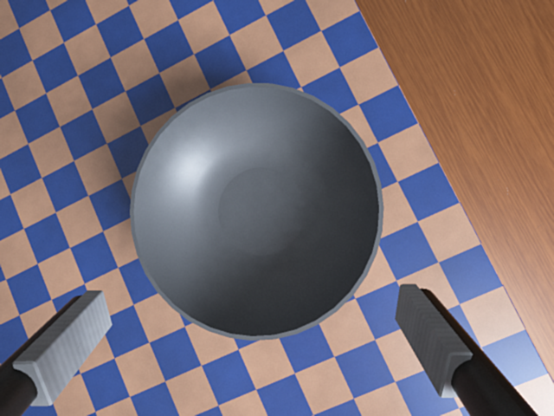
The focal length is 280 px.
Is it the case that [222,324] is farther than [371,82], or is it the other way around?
[371,82]

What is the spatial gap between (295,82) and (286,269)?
0.162m

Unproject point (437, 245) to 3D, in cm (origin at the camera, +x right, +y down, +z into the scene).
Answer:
(13.1, 3.1, 22.8)

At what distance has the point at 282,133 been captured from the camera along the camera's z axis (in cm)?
22.8

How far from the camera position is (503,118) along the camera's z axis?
0.874 metres

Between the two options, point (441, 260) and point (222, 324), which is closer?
point (222, 324)

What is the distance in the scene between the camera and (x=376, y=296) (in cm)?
23.2

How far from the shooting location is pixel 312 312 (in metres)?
0.198

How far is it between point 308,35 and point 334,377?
0.293 meters

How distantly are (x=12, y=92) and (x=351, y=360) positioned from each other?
1.326 ft

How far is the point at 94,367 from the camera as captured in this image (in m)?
0.256

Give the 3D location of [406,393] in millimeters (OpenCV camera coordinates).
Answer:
(105, 151, 227)

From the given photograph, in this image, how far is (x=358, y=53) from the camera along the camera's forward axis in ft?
0.788

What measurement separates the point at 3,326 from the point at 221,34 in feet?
1.127

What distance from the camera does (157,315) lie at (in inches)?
9.91

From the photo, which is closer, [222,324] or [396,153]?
[222,324]

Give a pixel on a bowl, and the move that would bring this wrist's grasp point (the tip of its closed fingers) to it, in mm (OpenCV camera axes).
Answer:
[256,211], offset (-8, -33, 135)

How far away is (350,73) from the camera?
24.0 centimetres
